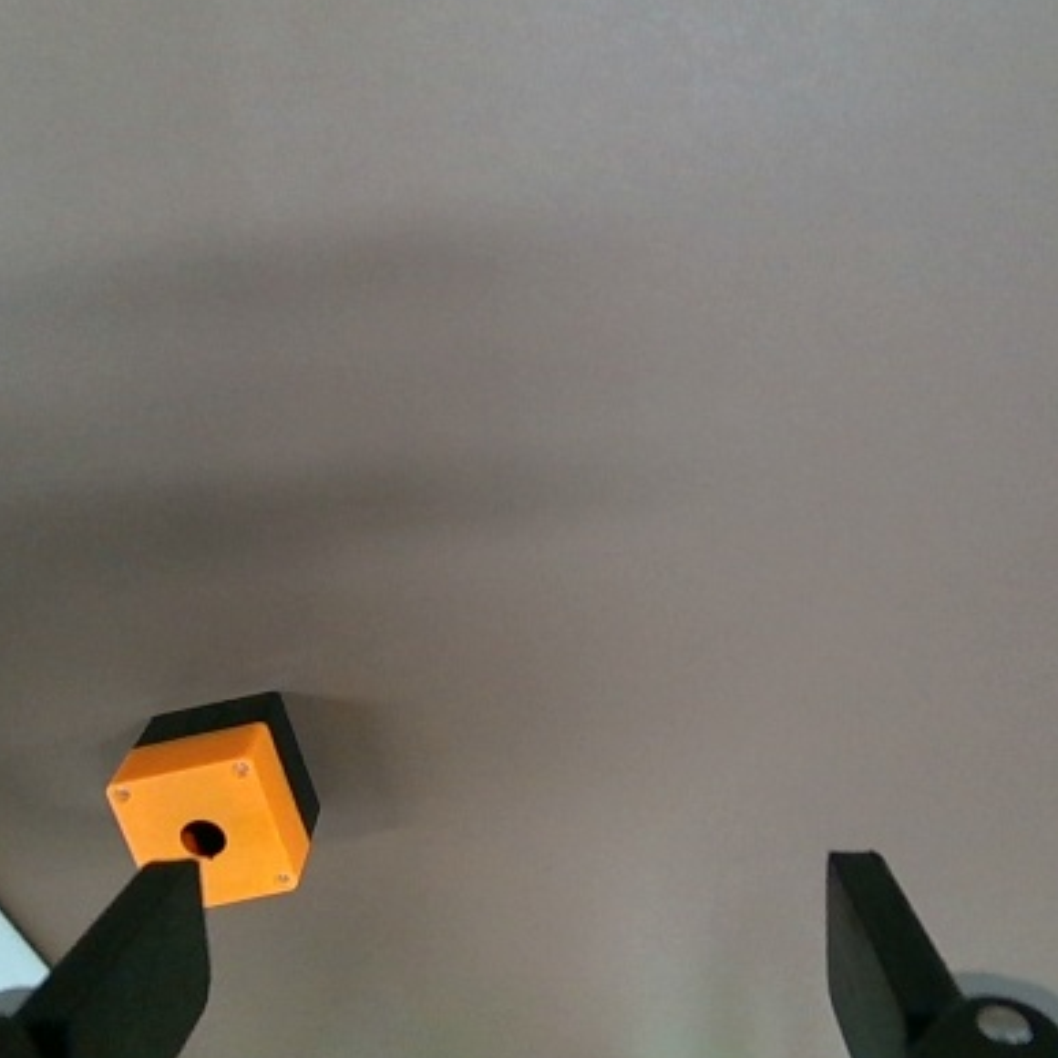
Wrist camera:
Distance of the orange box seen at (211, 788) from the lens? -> 0.499 meters
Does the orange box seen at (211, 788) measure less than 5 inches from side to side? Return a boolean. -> true
